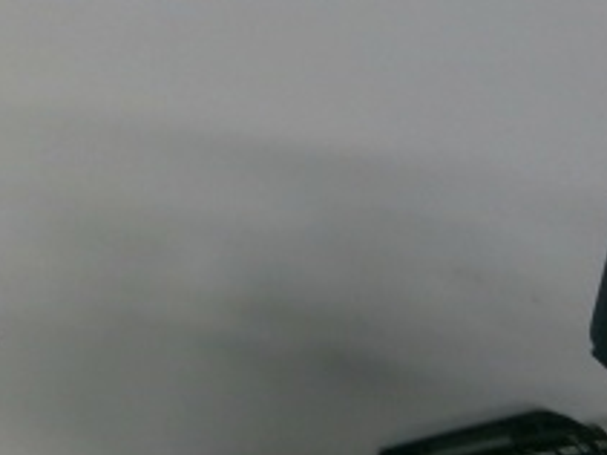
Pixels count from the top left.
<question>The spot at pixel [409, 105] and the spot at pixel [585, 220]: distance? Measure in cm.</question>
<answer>It comes to 5.8cm.</answer>
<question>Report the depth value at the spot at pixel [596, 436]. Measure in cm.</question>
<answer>Depth: 15.2cm.</answer>
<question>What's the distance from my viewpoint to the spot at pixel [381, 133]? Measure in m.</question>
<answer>About 0.189m from the camera.</answer>
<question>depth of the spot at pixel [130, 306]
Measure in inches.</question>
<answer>Approximately 6.4in.</answer>
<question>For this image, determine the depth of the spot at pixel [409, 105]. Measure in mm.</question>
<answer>I'd estimate 194mm.</answer>
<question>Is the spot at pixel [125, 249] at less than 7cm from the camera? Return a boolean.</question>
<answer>false</answer>
